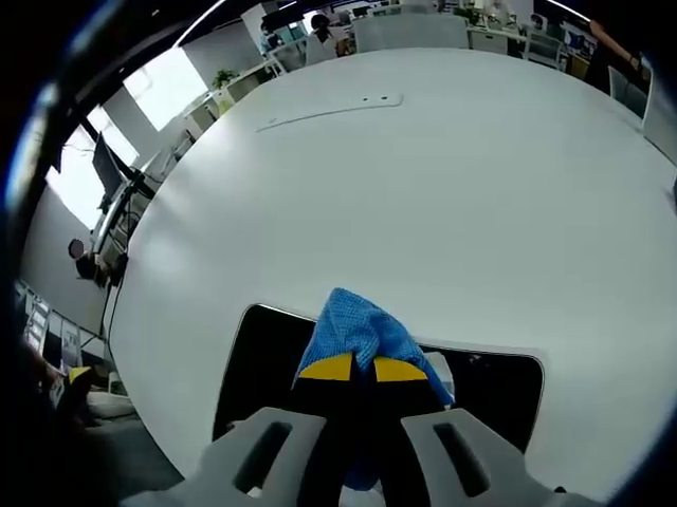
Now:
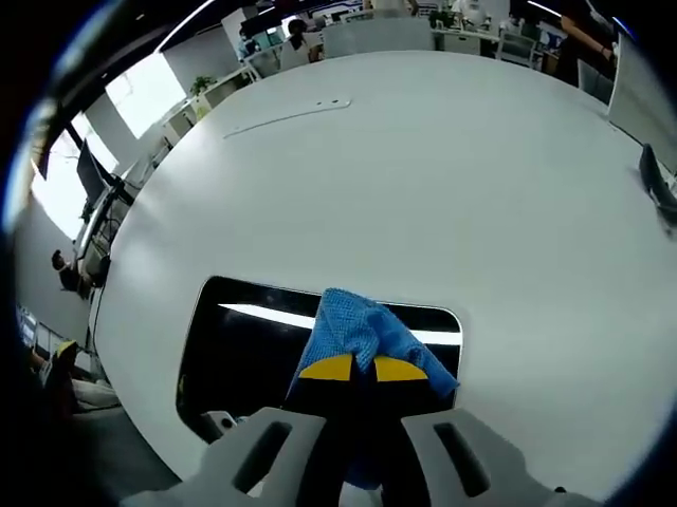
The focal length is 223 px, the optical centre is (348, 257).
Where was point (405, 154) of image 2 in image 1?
[473, 170]
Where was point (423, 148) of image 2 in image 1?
[490, 164]
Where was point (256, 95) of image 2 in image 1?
[284, 89]
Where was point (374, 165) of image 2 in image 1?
[442, 179]
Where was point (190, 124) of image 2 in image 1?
[213, 117]
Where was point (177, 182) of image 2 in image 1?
[200, 177]
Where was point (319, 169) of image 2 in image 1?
[377, 178]
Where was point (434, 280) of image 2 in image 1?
[513, 326]
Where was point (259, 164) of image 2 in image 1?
[299, 165]
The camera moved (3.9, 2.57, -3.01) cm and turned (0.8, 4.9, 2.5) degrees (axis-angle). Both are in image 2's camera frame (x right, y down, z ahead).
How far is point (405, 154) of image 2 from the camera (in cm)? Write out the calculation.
In image 1: (473, 170)
Lens distortion: too large to triangulate
Depth by eye ≈ 22.0 cm
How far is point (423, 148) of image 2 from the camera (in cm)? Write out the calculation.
In image 1: (490, 164)
Lens distortion: too large to triangulate
Depth by eye ≈ 22.1 cm
